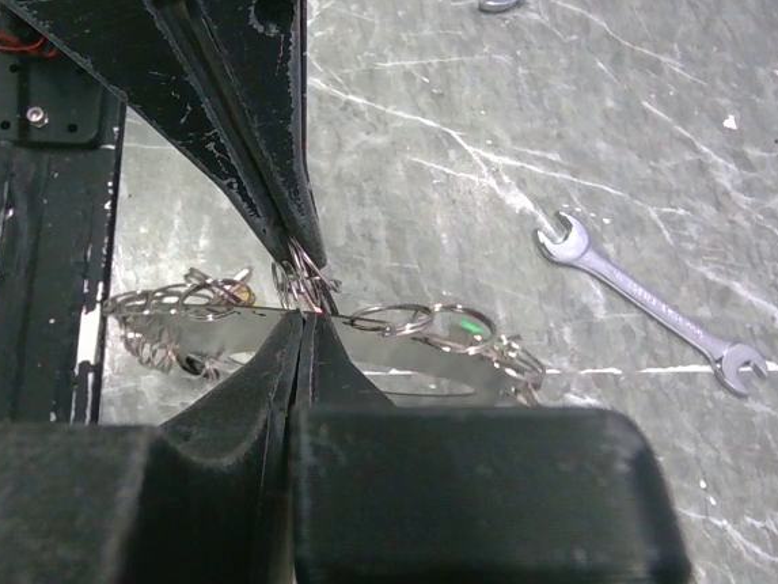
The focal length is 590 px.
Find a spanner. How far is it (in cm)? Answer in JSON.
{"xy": [570, 251], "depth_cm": 38.5}
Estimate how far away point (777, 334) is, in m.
0.390
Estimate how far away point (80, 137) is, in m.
0.364
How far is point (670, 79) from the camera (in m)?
0.437
